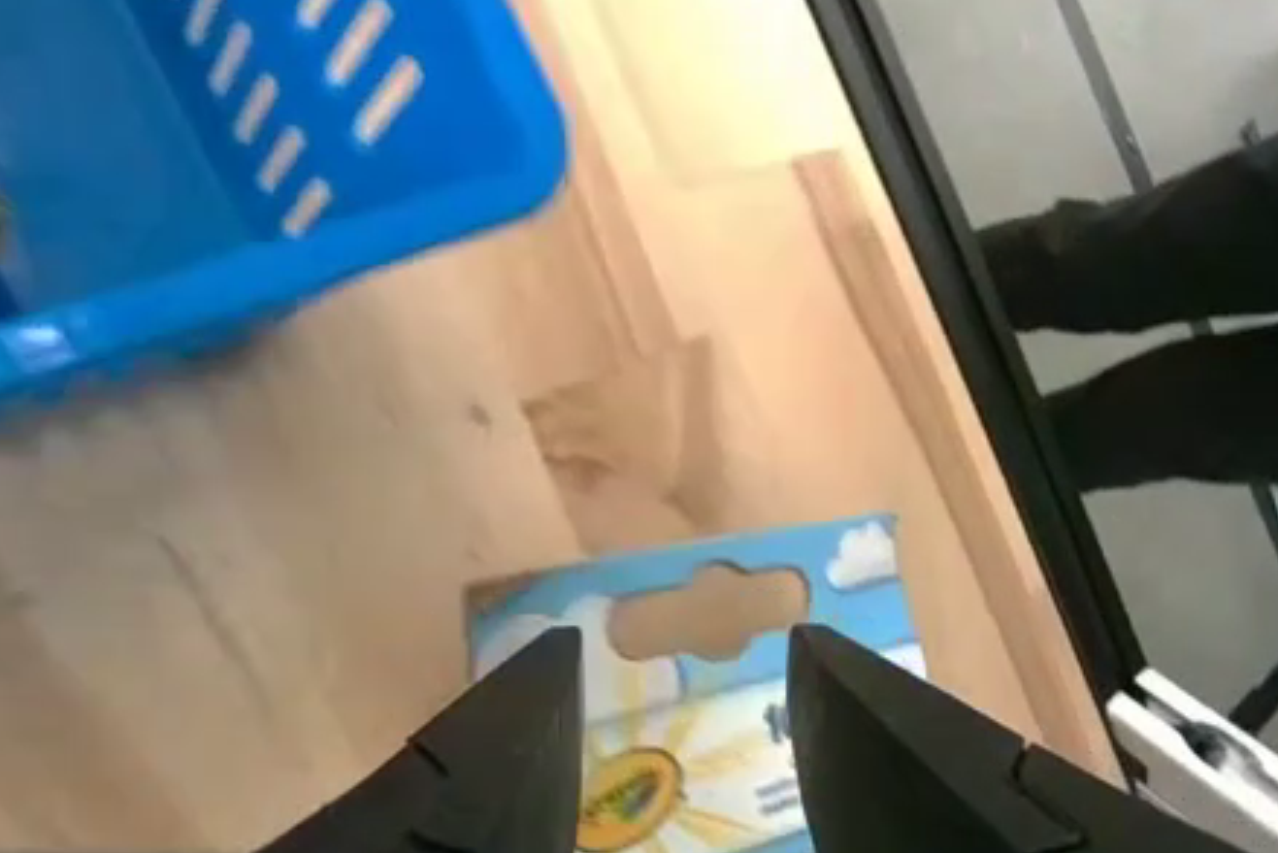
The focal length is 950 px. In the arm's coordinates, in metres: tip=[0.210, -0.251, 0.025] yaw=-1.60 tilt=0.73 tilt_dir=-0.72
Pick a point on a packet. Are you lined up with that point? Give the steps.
Packet: pixel (694, 755)
Going straight down, the gripper lands at: (558, 665)
Error right in the picture ≈ 0.024 m
Error up in the picture ≈ -0.014 m
Picture right, in the arm's axes = (cos(yaw), sin(yaw)) = (cos(-1.60), sin(-1.60)) = (-0.029, -1.000)
Picture up, in the arm's axes = (-sin(yaw), cos(yaw)) = (1.000, -0.029)
Move = error right × picture right + error up × picture up = 0.024 × (-0.029, -1.000) + (-0.014) × (1.000, -0.029) = (-0.015, -0.024) m
New position = tip + move = (0.210, -0.251) + (-0.015, -0.024) = (0.195, -0.275) m
Distance to move = √((-0.015)² + (-0.024)²) = 0.028 m
Lined up (within 0.02 m)? 0.028 ≥ 0.02, so no
